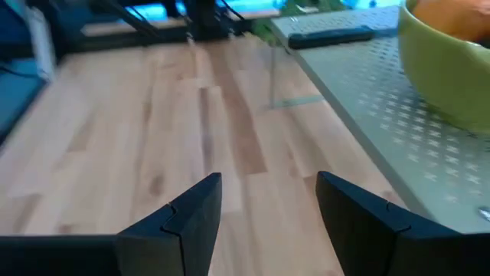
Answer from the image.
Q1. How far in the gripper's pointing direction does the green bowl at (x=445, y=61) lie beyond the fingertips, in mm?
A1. Looks like 51 millimeters.

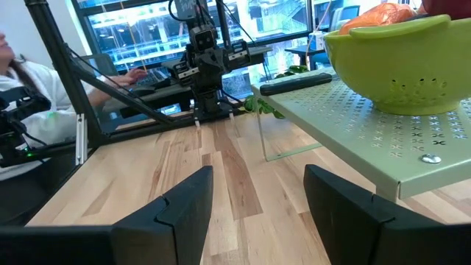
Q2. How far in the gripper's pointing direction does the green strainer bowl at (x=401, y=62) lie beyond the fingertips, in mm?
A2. Looks like 61 millimeters.

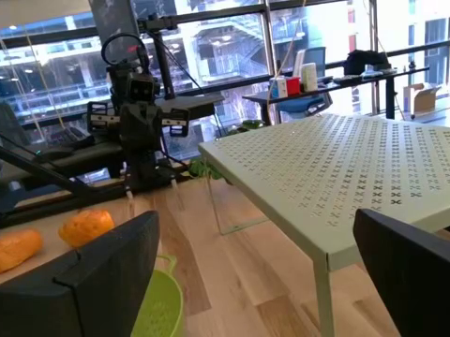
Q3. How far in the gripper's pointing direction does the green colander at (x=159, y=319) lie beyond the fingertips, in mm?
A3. Looks like 129 millimeters.

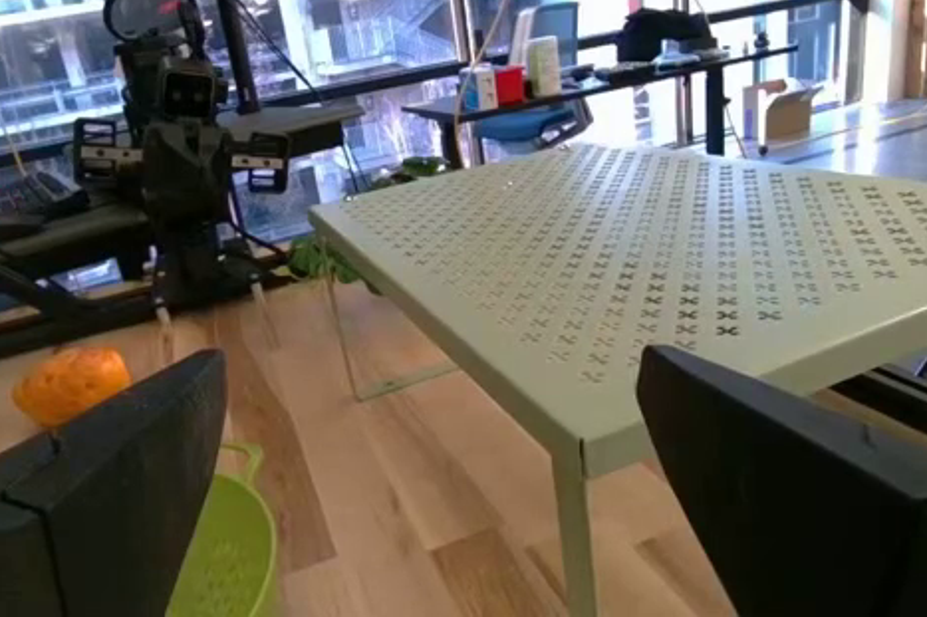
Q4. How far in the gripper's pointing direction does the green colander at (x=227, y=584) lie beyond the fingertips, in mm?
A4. Looks like 127 millimeters.

